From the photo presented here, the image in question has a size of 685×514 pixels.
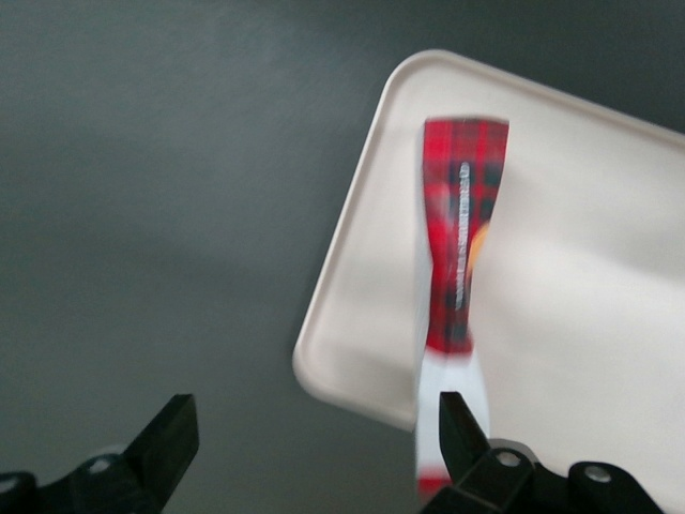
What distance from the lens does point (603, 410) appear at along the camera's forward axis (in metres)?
0.320

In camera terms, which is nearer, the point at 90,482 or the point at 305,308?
the point at 90,482

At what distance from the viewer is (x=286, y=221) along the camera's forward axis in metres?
0.309

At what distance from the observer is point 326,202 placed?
30.5cm

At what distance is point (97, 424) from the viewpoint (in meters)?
0.352

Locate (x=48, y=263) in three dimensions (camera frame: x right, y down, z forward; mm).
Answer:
(-236, 1, 327)

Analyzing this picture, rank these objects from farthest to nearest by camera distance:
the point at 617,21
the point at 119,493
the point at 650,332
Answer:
the point at 650,332 > the point at 617,21 > the point at 119,493

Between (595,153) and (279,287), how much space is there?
244 millimetres

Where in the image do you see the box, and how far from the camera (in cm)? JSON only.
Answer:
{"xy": [463, 258], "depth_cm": 20.3}

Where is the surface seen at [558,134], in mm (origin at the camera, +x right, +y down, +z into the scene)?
(146, -88, 283)

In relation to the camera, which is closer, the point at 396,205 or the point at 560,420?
the point at 396,205

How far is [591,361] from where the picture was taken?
313 millimetres

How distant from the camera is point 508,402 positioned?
32.3cm

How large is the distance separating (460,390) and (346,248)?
0.133 metres

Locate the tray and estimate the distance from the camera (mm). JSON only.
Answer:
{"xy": [599, 269], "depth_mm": 299}

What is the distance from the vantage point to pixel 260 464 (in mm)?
350

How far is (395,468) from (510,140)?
27.1 cm

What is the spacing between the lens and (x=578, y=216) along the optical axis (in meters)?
0.293

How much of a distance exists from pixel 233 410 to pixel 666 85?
393mm
